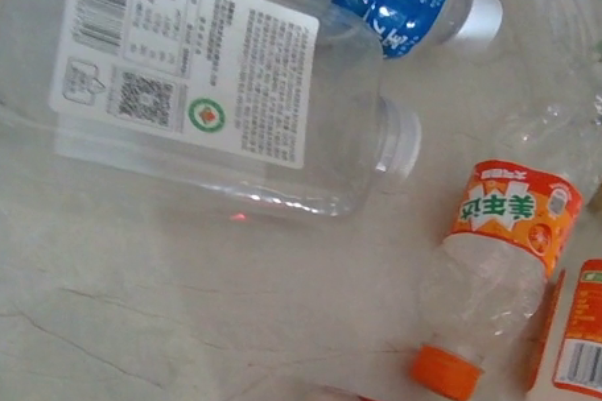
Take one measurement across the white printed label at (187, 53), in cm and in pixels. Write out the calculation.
Real span ≈ 8.3 cm
Endpoints: (63, 24), (310, 83)
Span in pixels = √((310 − 63)² + (83 − 24)²) = 254 px
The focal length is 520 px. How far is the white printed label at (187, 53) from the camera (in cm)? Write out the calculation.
Distance from the camera = focal length × real span / span in pixels = 520 × 8.3 / 254 = 17.0 cm
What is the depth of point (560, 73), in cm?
33.0
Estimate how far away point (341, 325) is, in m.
0.25
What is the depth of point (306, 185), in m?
0.19
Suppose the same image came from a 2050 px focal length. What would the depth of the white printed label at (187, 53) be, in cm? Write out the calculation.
Distance from the camera = focal length × real span / span in pixels = 2050 × 8.3 / 254 = 67.0 cm
